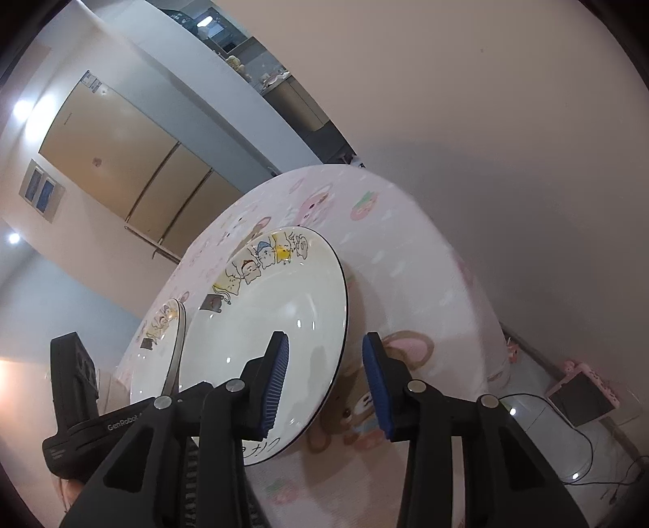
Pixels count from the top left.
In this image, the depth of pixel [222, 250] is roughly 38.7 cm.
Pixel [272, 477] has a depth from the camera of 13.1 cm.
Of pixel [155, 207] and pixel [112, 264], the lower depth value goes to pixel [155, 207].
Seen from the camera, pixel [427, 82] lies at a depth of 19.0 cm.
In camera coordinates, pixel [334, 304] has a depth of 16.5 cm.
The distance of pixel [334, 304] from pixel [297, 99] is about 147.0 cm.
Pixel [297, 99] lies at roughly 119.4 cm from the camera.
